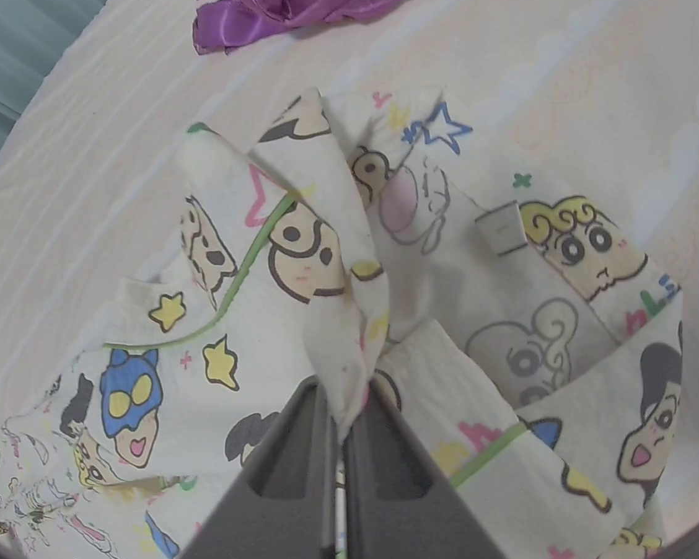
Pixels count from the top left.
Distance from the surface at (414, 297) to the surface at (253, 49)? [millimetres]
Estimated: 212 mm.
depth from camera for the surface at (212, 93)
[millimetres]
Roughly 198 mm from the viewpoint.
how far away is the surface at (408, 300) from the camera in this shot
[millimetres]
Maybe 125 mm.
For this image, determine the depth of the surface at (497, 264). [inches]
4.5 in.
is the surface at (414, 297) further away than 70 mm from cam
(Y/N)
Y.
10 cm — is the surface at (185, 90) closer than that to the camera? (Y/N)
N.
